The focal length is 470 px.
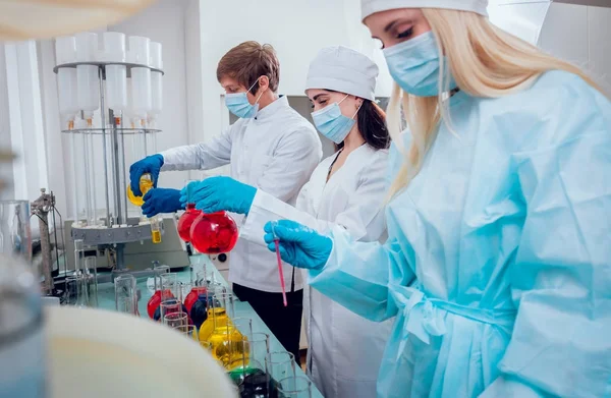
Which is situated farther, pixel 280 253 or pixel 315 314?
pixel 315 314

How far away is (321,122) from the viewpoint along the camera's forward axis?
5.31 ft

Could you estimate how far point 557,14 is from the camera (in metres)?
2.33

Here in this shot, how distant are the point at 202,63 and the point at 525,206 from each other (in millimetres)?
2429

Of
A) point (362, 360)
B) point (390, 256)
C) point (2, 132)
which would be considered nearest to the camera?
point (2, 132)

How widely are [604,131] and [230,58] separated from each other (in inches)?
60.5

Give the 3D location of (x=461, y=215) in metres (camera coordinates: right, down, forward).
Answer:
(0.29, 0.03, 0.86)

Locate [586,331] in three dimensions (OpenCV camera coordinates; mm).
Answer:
(427, 201, 708)

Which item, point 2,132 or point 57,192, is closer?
point 2,132

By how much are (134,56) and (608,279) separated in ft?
5.49

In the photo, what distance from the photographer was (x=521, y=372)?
0.75m

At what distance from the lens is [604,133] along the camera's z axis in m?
0.72

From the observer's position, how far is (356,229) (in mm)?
1393

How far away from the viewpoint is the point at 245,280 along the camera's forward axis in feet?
6.61

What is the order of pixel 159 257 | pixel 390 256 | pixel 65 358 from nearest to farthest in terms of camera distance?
pixel 65 358
pixel 390 256
pixel 159 257

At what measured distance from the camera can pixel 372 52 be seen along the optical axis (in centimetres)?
326

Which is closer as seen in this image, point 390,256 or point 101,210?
point 390,256

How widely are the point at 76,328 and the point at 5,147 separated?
0.36 feet

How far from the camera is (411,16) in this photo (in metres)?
0.89

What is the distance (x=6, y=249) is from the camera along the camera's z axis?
1.15 ft

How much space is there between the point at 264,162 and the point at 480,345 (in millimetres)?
1332

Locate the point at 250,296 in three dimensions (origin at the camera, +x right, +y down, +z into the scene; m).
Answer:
(-0.24, 0.43, 2.04)

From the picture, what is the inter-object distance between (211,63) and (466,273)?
2398 millimetres
